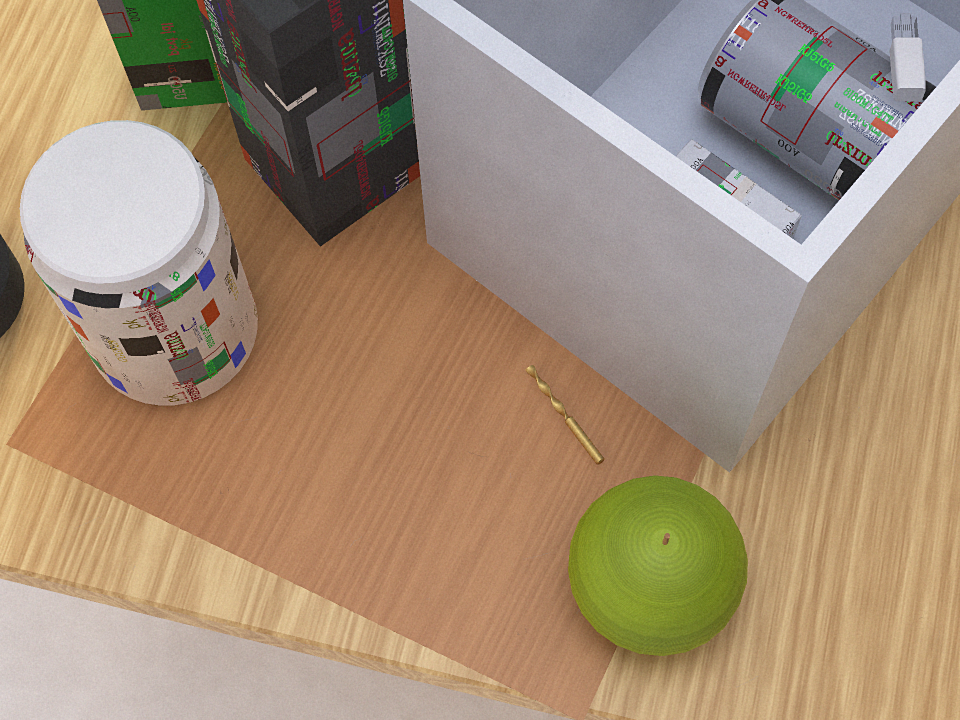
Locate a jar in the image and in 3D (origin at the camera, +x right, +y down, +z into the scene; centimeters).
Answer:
(140, 260), at (-14.5, -4.3, 67.4)

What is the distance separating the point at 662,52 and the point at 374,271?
20.6 centimetres

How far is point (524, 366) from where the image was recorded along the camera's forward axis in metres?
0.808

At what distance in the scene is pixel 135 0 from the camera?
2.554ft

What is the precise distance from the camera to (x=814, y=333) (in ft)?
2.304

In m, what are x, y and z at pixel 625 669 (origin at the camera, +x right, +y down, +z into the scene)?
(0.069, 0.147, 0.748)

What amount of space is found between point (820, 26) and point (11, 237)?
438 millimetres

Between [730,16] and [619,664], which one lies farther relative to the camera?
[730,16]

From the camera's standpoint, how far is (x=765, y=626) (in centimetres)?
75.5

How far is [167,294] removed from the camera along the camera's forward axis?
690 millimetres

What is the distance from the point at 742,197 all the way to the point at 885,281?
8.7 centimetres

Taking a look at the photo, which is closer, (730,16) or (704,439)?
(704,439)

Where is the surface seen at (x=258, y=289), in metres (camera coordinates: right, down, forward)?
(-0.116, -0.037, 0.827)

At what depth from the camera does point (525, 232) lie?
2.403ft

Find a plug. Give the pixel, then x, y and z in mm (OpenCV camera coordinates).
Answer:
(907, 59), at (210, -147, 772)

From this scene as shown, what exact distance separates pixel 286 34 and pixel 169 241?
0.102 metres

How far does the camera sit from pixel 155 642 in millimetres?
1400

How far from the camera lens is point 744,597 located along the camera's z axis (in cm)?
76.1
